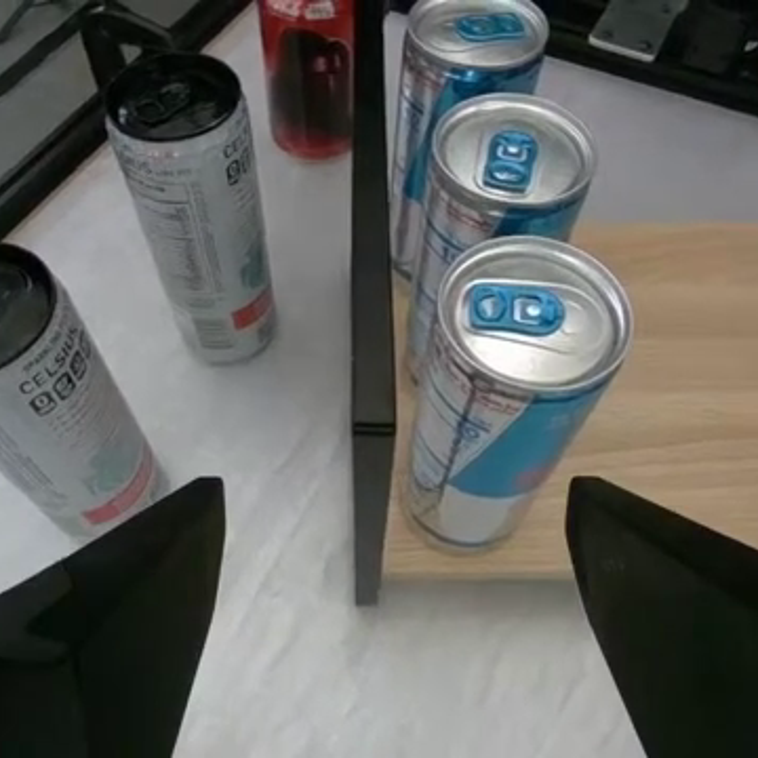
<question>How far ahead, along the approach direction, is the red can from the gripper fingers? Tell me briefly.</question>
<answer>Close to 0.368 m.</answer>
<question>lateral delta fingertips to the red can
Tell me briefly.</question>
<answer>My estimate is 0.020 m left.</answer>
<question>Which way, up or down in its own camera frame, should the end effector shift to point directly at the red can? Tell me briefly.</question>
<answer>Camera frame says up.</answer>
